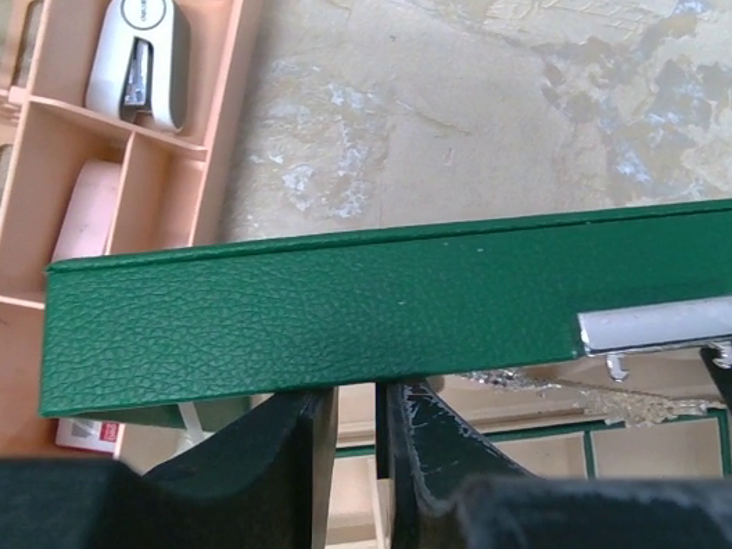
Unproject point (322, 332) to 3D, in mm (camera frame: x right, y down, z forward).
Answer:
(-8, 11, 111)

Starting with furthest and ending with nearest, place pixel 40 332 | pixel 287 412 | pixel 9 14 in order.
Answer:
pixel 9 14 > pixel 40 332 > pixel 287 412

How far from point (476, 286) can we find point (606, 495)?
81 mm

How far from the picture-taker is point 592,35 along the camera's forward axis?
328 millimetres

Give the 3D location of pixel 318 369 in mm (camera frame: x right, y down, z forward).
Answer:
(-8, 17, 109)

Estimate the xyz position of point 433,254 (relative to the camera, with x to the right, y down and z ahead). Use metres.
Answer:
(0.013, -0.004, 0.114)

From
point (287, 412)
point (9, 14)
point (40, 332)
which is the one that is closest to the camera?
point (287, 412)

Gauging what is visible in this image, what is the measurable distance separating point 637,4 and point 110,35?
0.282 meters

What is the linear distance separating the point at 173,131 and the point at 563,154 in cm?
20.7

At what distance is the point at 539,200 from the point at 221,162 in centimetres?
17.4

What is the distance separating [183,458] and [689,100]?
34.7cm

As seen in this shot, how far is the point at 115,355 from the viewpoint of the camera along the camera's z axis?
0.112 metres

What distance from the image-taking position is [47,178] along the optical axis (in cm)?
26.3

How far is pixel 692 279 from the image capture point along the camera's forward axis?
0.364 feet

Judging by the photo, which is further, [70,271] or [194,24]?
[194,24]

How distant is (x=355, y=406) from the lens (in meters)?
0.270

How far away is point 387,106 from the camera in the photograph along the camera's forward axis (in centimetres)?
32.8

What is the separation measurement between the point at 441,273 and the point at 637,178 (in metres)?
0.262

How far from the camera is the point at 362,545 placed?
282 millimetres

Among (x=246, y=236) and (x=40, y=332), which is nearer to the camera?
(x=40, y=332)

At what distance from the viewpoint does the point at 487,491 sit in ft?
0.111

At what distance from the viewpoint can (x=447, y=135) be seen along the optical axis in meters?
0.328

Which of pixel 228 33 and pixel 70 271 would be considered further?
pixel 228 33
